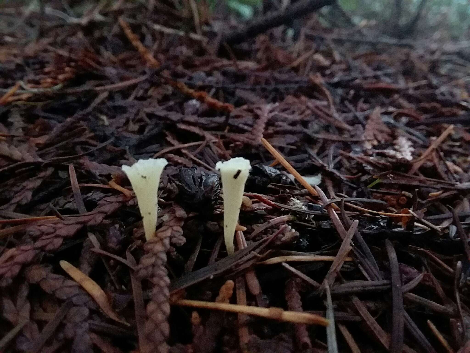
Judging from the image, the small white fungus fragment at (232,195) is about 1.6 centimetres long.
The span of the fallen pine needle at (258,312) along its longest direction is 2.5 centimetres.
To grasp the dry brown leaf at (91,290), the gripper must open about 0.2 centimetres.
